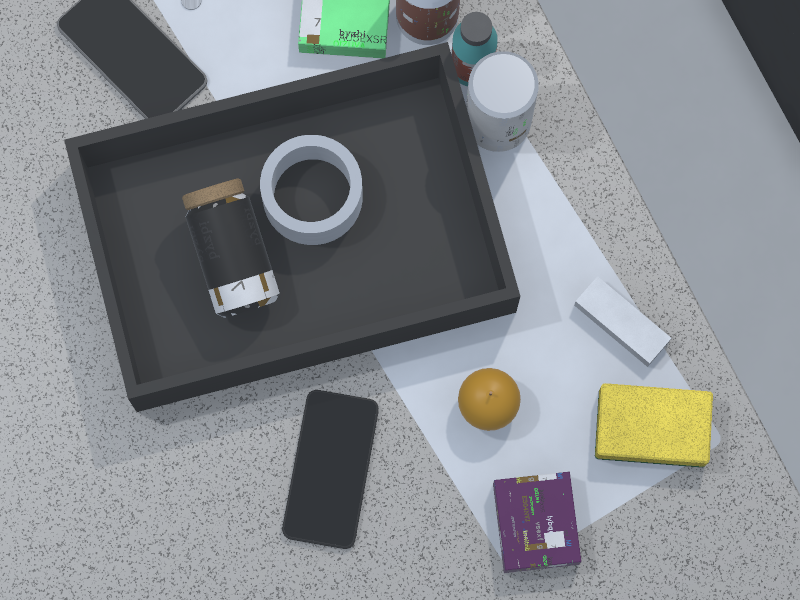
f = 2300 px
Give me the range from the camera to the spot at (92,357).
That's 2.23 meters.

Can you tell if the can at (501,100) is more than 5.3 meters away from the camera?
no

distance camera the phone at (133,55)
Somewhere near 2.29 meters.

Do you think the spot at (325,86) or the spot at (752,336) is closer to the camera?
It looks like the spot at (325,86) is nearer.

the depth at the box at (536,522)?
It's 2.17 meters away.

